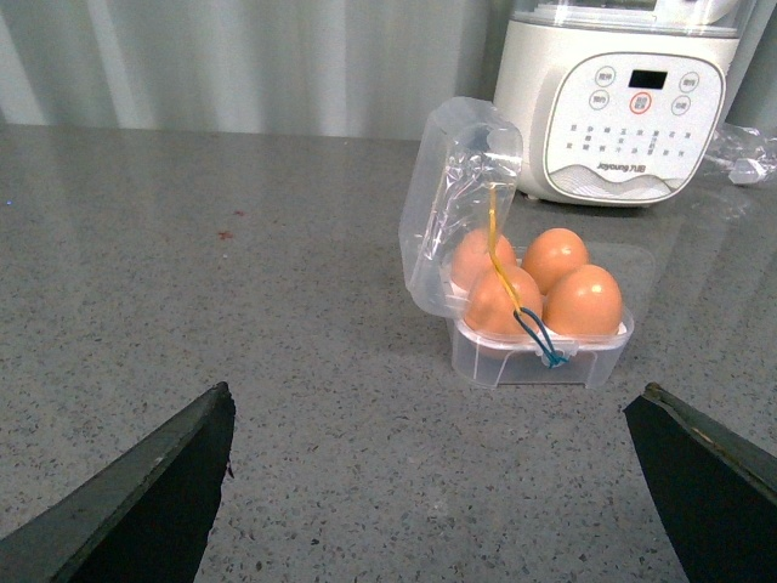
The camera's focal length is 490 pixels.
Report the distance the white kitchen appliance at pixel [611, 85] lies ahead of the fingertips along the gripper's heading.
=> 37.6 cm
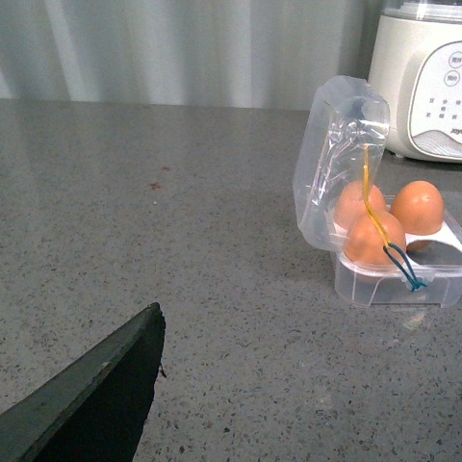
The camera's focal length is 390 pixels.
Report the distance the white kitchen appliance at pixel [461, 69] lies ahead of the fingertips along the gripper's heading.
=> 37.7 cm
